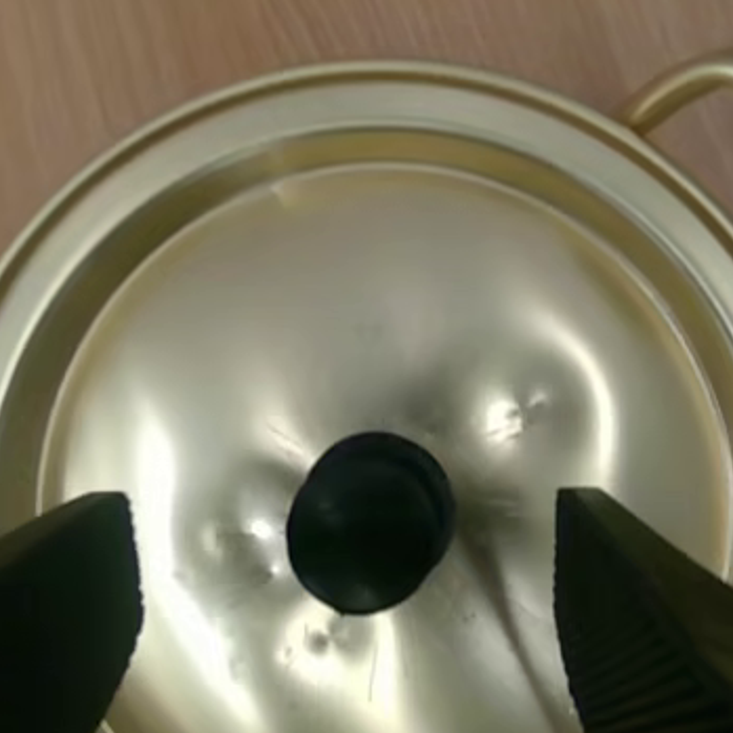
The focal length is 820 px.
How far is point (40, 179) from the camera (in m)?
0.23
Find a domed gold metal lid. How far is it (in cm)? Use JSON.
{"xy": [374, 292], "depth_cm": 15.7}
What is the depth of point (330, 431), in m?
0.15
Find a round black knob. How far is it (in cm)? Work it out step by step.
Position in the image: (370, 521)
Opposite edges: (311, 595), (427, 450)
Size in pixels = √((427 - 311)² + (595 - 450)²) = 186 px
Actual size ≈ 3.0 cm
Depth = focal length × actual size / size in pixels = 820 × 3.0 / 186 = 13.2 cm
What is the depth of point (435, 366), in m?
0.15
